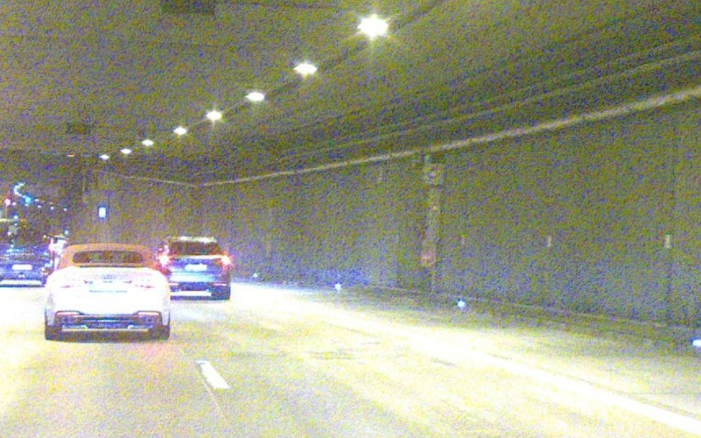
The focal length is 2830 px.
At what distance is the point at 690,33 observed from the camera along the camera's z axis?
4404 cm

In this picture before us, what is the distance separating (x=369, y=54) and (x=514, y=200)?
22.9 feet

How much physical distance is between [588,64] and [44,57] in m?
13.7

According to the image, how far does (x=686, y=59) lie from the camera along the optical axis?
4084 cm

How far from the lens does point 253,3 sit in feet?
144

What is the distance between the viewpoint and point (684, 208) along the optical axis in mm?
43833

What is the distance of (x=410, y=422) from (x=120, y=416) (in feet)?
7.98

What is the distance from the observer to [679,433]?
845 inches

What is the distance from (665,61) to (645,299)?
4672 millimetres

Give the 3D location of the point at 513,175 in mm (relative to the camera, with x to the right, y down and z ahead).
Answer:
(3474, -922, 60646)

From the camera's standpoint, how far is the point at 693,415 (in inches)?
935

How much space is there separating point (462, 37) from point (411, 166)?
88.1 ft

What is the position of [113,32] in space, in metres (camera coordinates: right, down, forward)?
(-4.33, -3.39, 51.70)

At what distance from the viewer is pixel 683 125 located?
44.2 m

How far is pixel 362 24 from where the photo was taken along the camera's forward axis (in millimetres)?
46916

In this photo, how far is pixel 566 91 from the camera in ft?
173

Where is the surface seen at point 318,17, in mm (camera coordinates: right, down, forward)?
(-531, -3263, 46182)
